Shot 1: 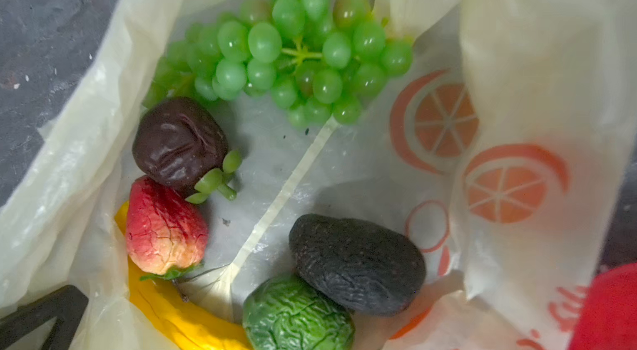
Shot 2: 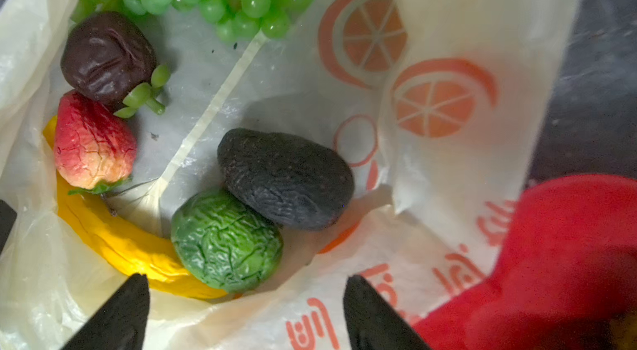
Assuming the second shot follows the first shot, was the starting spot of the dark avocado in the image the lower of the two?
Yes
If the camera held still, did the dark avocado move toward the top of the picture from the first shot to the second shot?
Yes
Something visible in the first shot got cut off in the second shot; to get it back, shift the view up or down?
Up
